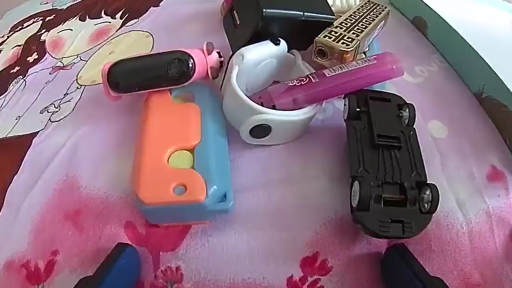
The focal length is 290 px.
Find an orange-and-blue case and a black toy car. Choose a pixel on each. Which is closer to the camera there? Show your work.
Orange-and-blue case: at (183, 118), depth ~ 12.3 cm
Black toy car: at (394, 202), depth ~ 9.9 cm
Compare the depths: 9.9 < 12.3
Closer to the camera: black toy car
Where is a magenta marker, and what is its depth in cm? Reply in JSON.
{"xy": [308, 90], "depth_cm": 12.5}
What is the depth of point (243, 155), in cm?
13.2
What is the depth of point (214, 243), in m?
0.108
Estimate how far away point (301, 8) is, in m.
0.131
